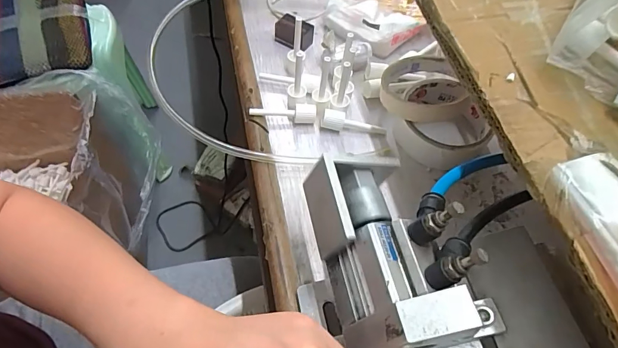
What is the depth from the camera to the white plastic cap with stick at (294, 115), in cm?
38.8
